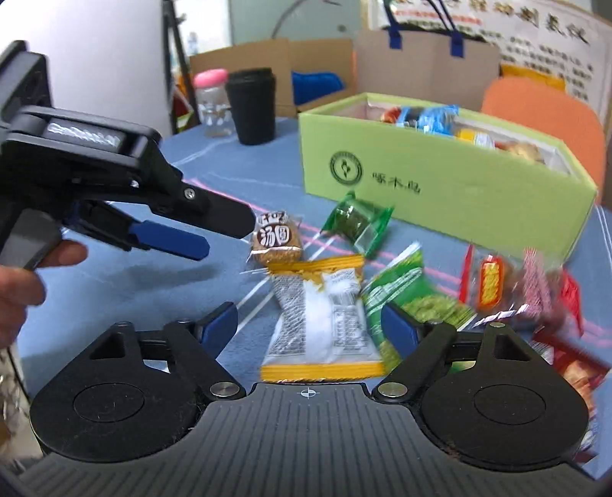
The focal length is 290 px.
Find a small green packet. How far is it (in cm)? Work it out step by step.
Location: (360, 221)
Edges: (335, 206), (382, 234)
Apparent size = √((382 - 335)² + (234 - 206)²) = 55 px
True size ≈ 4.5 cm
Distance = focal length × true size / apparent size = 290 × 4.5 / 55 = 23.7 cm
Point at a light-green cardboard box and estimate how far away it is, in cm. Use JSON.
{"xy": [504, 202], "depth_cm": 19.1}
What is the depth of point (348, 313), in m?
0.157
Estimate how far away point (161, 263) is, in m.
0.232
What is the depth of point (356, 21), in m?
0.898
